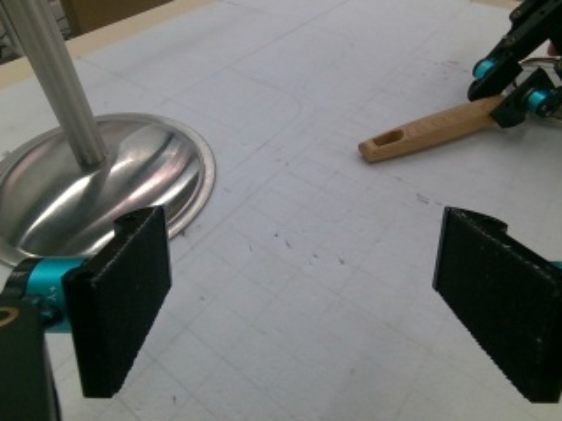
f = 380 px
The camera is separated from point [2, 106] by 0.304 m.
Weighing point [141, 321] against point [250, 244] for camera distance, the nearer is point [141, 321].
Measured from the camera, point [64, 114] is 0.204 m away.
From the lens, point [183, 151] is about 0.262 m away.
